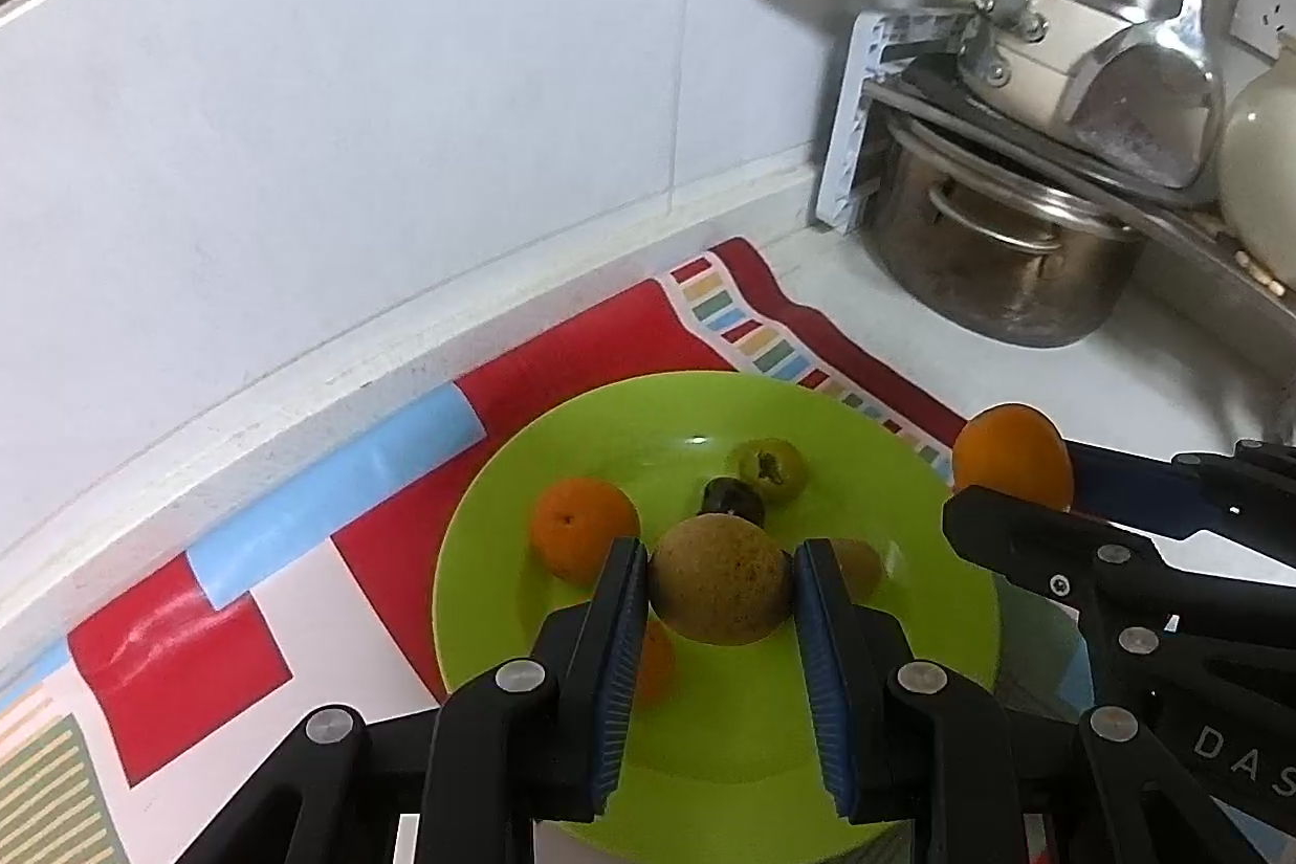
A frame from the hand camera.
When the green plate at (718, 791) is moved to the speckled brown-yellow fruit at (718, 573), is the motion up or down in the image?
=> up
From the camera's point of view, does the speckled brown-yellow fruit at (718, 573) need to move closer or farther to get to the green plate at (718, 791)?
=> farther
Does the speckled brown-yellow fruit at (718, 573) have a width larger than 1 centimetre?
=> yes
